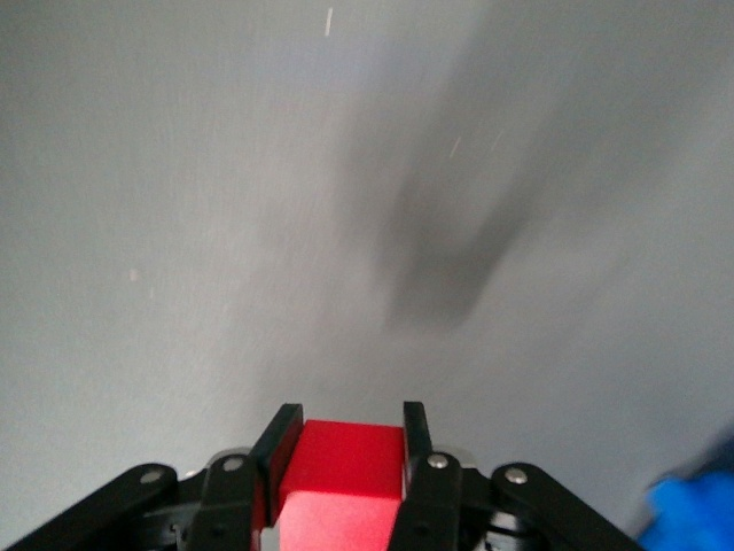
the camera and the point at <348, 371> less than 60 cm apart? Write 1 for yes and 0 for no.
1
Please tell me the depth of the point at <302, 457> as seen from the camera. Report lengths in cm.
13.5 cm
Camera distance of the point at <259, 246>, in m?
0.208 m
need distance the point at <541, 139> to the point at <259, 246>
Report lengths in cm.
13.3 cm
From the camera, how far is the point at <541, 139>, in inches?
7.3 in
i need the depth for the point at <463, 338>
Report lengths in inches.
9.0 in
